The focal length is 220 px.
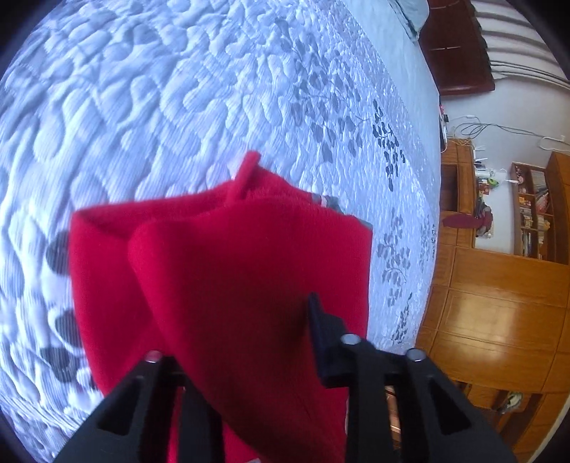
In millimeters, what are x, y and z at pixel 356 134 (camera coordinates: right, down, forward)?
(104, -155, 275)

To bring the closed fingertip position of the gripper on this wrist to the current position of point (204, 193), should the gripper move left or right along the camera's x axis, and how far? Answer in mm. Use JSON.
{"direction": "left", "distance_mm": 45}

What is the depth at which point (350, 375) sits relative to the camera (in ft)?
0.21

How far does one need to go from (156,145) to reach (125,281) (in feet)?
0.23

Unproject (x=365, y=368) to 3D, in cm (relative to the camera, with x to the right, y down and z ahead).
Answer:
(2.7, 4.2, 6.1)

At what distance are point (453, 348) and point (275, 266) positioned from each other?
6.611 ft

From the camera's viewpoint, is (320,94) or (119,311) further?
(320,94)

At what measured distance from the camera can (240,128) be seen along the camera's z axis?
0.440 feet

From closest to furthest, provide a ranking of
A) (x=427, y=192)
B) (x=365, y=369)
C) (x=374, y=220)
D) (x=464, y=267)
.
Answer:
1. (x=365, y=369)
2. (x=374, y=220)
3. (x=427, y=192)
4. (x=464, y=267)

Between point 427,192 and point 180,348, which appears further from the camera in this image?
point 427,192

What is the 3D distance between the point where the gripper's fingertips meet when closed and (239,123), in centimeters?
12.1

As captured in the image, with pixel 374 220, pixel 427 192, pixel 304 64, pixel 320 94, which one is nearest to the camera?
pixel 304 64

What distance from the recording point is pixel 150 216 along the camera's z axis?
9.2cm

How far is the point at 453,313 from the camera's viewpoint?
4.411 feet

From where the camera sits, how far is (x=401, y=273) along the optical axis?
0.45 metres

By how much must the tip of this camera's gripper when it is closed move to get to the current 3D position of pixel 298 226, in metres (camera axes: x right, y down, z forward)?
(0.010, -0.045, 0.013)

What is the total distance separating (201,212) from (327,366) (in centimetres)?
9.8

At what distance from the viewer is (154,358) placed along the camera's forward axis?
63 mm

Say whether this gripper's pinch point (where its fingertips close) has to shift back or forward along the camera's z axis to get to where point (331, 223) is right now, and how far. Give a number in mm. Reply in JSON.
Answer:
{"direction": "forward", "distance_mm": 42}

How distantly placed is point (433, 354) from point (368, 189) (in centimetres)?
186.9

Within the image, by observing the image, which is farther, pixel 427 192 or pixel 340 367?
pixel 427 192

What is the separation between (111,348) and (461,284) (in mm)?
2054

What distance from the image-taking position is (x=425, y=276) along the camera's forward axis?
674 millimetres

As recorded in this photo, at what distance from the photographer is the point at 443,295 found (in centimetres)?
145.2

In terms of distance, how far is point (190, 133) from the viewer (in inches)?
4.27

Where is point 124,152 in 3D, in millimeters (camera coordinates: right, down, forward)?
(-80, -45, 81)

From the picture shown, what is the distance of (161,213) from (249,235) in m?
0.05
